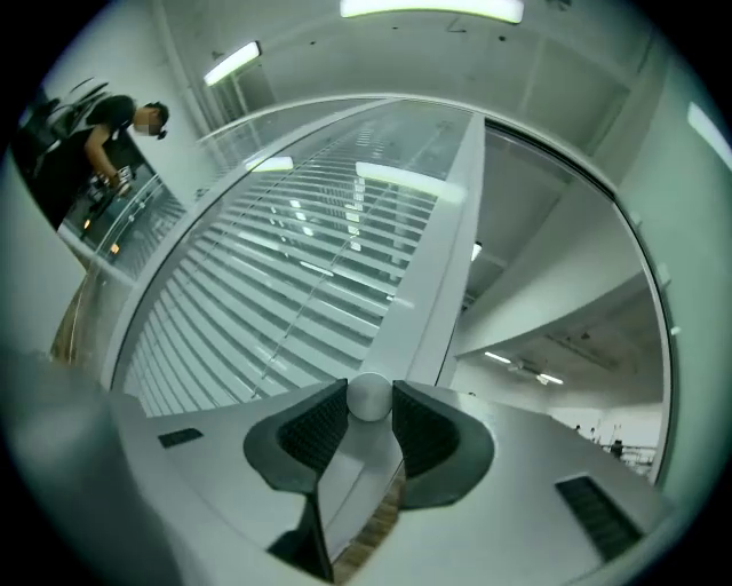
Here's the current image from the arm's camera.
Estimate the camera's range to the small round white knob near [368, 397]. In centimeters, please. The small round white knob near [368, 397] has a depth from the camera of 10.8 centimeters.
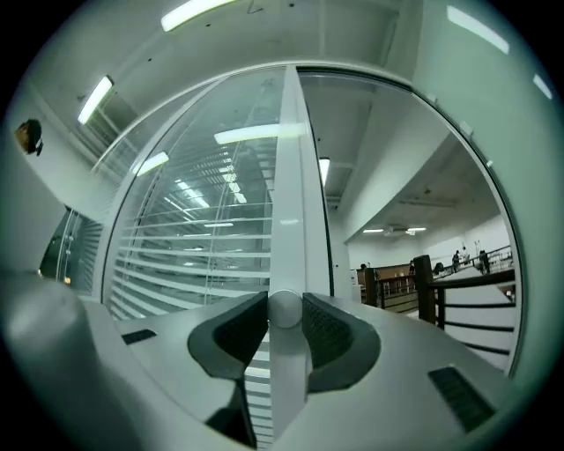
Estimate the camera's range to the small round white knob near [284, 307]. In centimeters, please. The small round white knob near [284, 307] has a depth from the camera of 10.5 centimeters.
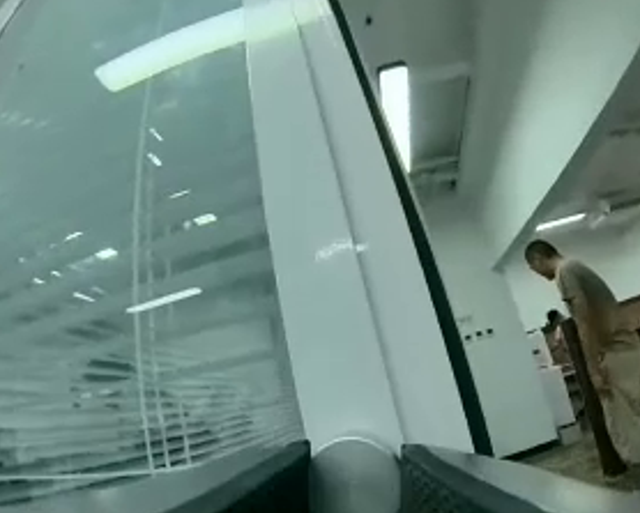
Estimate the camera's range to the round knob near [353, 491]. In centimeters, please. The round knob near [353, 491] has a depth from the camera of 10.2 centimeters.
